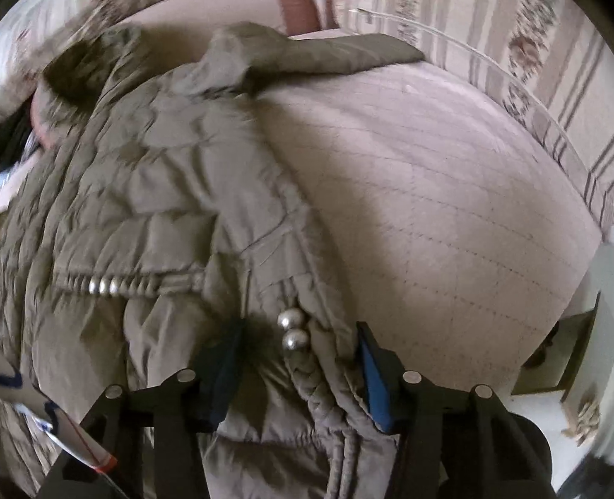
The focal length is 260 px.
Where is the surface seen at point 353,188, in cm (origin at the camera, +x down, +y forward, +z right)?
(-4.6, 18.6, 3.5)

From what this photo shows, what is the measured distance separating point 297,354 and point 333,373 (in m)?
0.017

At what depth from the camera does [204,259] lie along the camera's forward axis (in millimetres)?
125

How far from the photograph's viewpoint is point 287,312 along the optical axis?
0.106m

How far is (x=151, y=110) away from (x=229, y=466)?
0.370m

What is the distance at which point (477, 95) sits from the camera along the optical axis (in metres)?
0.270

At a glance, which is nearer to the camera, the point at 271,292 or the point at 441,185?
the point at 271,292

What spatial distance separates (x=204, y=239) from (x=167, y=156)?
0.093 metres

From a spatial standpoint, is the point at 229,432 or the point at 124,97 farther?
the point at 124,97

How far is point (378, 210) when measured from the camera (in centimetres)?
17.4

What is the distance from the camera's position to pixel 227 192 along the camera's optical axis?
14.0 centimetres

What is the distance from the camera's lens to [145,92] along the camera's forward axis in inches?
11.35

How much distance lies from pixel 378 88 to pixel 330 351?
314 mm

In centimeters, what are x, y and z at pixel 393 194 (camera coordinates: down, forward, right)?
(-4.2, 18.1, 6.5)

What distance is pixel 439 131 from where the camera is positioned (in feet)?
0.723

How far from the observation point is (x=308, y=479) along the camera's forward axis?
7.3cm

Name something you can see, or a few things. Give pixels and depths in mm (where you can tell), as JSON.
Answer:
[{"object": "jacket", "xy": [155, 191], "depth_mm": 149}, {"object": "beaded cord", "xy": [292, 329]}, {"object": "bed", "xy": [444, 207], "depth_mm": 172}]

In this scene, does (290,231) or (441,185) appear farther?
(441,185)
